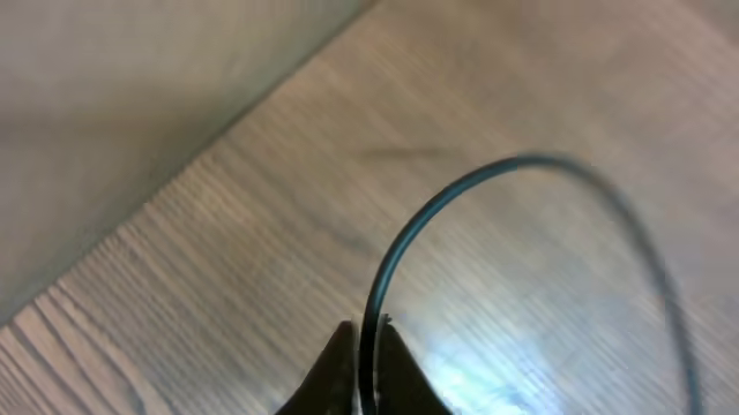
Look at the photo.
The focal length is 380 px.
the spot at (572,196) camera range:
209 mm
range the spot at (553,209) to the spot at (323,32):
166 mm
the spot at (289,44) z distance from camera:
217 mm
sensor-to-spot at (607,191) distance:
211 mm
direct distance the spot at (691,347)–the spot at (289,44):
276 mm
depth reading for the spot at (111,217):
196 mm
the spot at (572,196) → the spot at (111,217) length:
250 mm
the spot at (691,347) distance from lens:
197 mm
